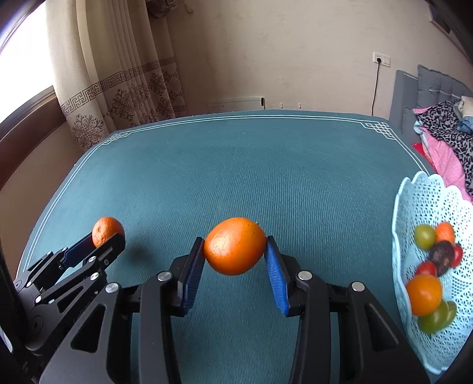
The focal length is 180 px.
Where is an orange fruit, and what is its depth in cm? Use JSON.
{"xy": [235, 244], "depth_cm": 10.1}
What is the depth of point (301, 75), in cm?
100.2
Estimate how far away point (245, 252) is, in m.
0.101
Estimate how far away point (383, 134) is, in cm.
26.9
